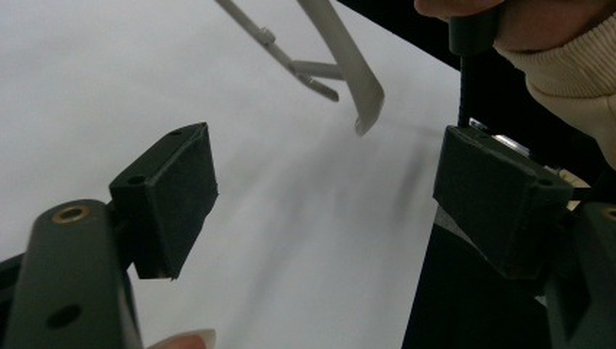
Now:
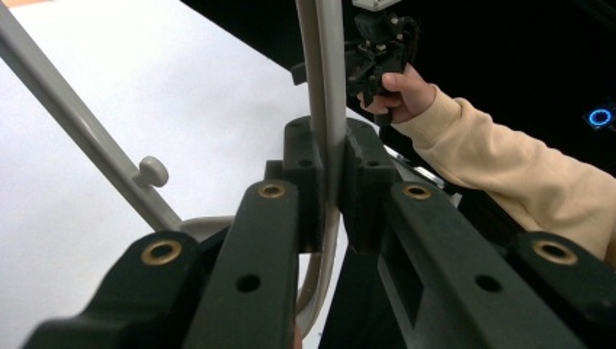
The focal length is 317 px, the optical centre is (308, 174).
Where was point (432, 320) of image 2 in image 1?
on the gripper
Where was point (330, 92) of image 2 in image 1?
moved
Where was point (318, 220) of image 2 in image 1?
on the gripper
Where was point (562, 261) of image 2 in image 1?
on the gripper
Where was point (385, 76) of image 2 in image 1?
out of view
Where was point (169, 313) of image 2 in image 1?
on the gripper
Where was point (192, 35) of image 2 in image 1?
out of view
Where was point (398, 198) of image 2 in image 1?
on the gripper
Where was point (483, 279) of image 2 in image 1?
on the gripper
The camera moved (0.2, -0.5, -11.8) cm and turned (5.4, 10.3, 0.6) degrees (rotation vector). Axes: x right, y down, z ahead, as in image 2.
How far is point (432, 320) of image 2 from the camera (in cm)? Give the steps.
Match in image 1: it moves with the camera, so can't triangulate
Depth ~ 5.9 cm
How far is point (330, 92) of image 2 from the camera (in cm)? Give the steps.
Match in image 1: it moved, so can't triangulate
Depth ~ 9.2 cm
